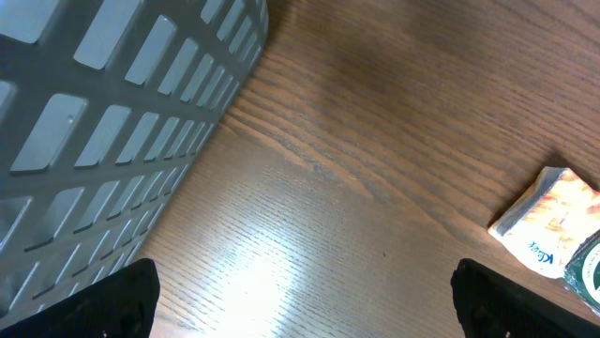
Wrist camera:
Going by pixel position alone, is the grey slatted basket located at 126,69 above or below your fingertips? above
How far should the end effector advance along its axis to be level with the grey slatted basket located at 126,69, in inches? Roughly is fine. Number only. 2
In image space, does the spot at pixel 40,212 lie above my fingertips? yes
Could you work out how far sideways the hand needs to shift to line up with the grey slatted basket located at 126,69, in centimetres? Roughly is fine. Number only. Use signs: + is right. -7
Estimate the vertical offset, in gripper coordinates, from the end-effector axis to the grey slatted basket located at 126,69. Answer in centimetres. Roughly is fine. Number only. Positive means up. 6
